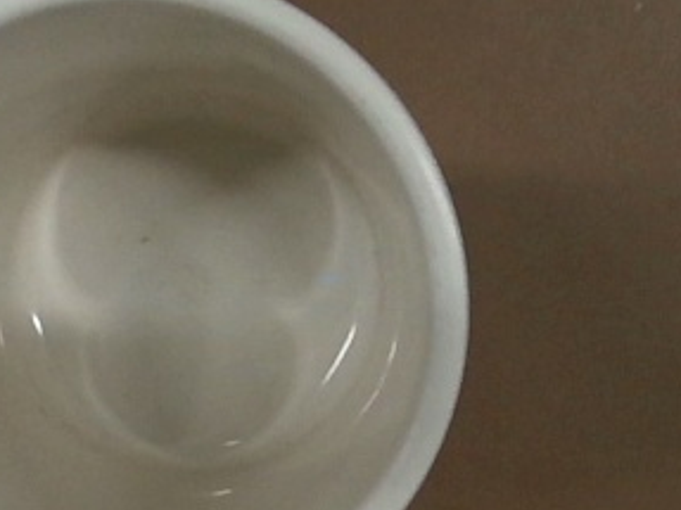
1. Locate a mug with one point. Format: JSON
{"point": [134, 302]}
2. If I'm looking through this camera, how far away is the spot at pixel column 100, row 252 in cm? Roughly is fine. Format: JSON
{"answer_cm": 21}
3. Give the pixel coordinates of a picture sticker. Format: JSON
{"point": null}
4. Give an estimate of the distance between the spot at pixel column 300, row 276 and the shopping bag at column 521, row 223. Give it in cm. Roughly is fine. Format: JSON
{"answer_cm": null}
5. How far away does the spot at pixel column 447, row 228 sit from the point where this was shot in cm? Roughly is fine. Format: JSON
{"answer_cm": 14}
